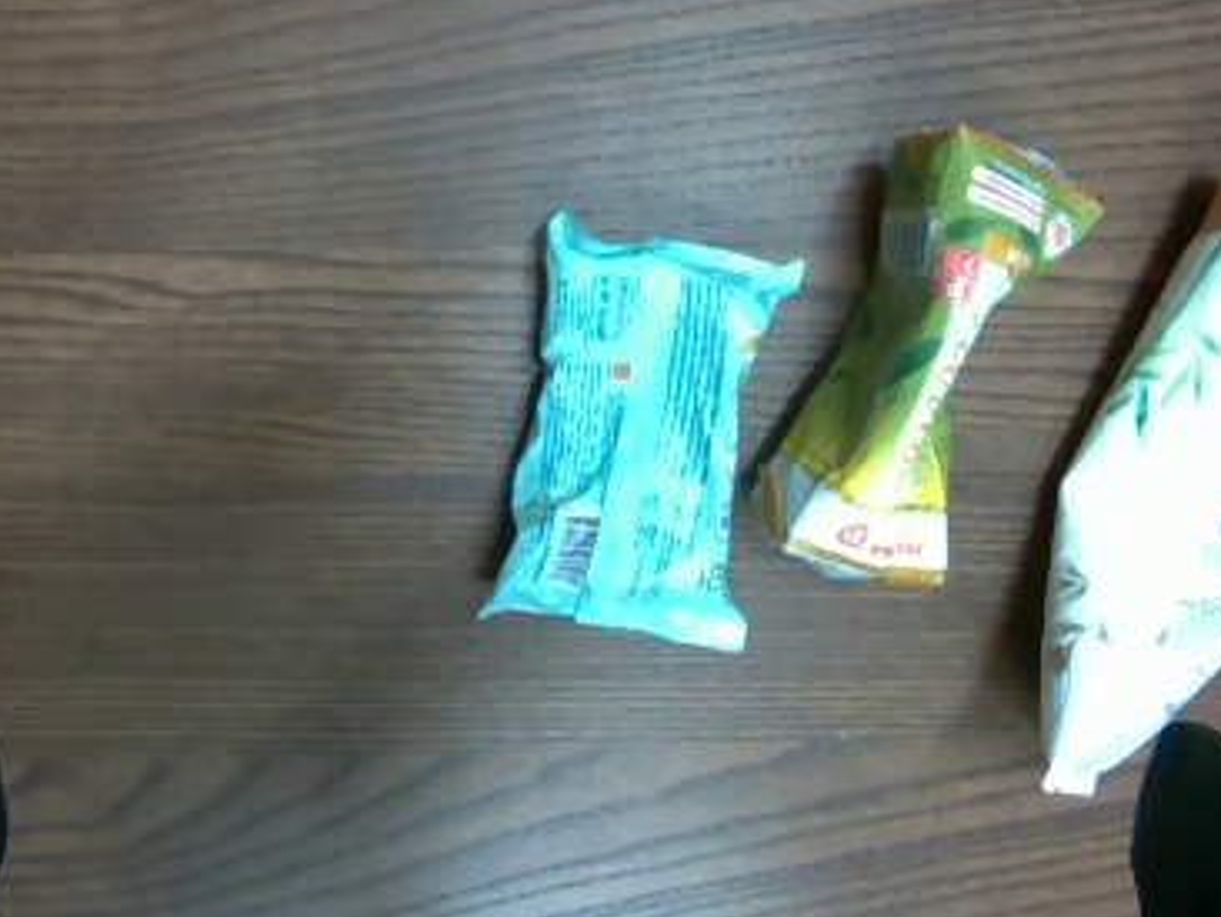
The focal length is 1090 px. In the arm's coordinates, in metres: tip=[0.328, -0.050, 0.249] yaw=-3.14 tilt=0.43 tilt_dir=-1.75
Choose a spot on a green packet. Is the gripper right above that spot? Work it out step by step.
Green packet: pixel (989, 211)
Spot straight below the gripper: (480, 477)
Offset right in the image ≈ 0.136 m
Offset up in the image ≈ 0.080 m
Image right, in the arm's axes = (cos(yaw), sin(yaw)) = (cos(-3.14), sin(-3.14)) = (-1.000, -0.002)
Image up, in the arm's axes = (-sin(yaw), cos(yaw)) = (0.002, -1.000)
Move = offset right × image right + offset up × image up = 0.136 × (-1.000, -0.002) + 0.080 × (0.002, -1.000) = (-0.136, -0.080) m
Target = tip + move = (0.328, -0.050) + (-0.136, -0.080) = (0.192, -0.130) m
Distance to move = √((-0.136)² + (-0.080)²) = 0.158 m
Lined up (within 0.02 m)? 0.158 ≥ 0.02, so no
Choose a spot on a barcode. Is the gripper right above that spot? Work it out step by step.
Barcode: pixel (582, 528)
Spot straight below the gripper: (480, 477)
Offset right in the image ≈ 0.030 m
Offset up in the image ≈ -0.013 m
Image right, in the arm's axes = (cos(yaw), sin(yaw)) = (cos(-3.14), sin(-3.14)) = (-1.000, -0.002)
Image up, in the arm's axes = (-sin(yaw), cos(yaw)) = (0.002, -1.000)
Move = offset right × image right + offset up × image up = 0.030 × (-1.000, -0.002) + (-0.013) × (0.002, -1.000) = (-0.030, 0.013) m
Target = tip + move = (0.328, -0.050) + (-0.030, 0.013) = (0.298, -0.037) m
Distance to move = √((-0.030)² + 0.013²) = 0.033 m
Lined up (within 0.02 m)? 0.033 ≥ 0.02, so no
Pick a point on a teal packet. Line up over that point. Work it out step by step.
Teal packet: pixel (662, 308)
Spot straight below the gripper: (480, 477)
Offset right in the image ≈ 0.053 m
Offset up in the image ≈ 0.054 m
Image right, in the arm's axes = (cos(yaw), sin(yaw)) = (cos(-3.14), sin(-3.14)) = (-1.000, -0.002)
Image up, in the arm's axes = (-sin(yaw), cos(yaw)) = (0.002, -1.000)
Move = offset right × image right + offset up × image up = 0.053 × (-1.000, -0.002) + 0.054 × (0.002, -1.000) = (-0.053, -0.054) m
Target = tip + move = (0.328, -0.050) + (-0.053, -0.054) = (0.275, -0.104) m
Distance to move = √((-0.053)² + (-0.054)²) = 0.076 m
Lined up already (within 0.02 m)? 0.076 ≥ 0.02, so no
